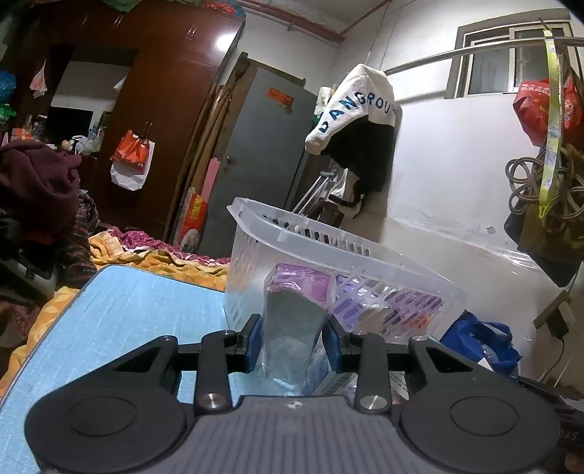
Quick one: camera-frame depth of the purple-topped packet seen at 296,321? 12.0 cm
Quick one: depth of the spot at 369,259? 20.6 cm
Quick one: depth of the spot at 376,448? 4.8 cm
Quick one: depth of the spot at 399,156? 128.3 cm
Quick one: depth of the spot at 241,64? 231.7 cm
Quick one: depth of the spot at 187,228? 235.1 cm
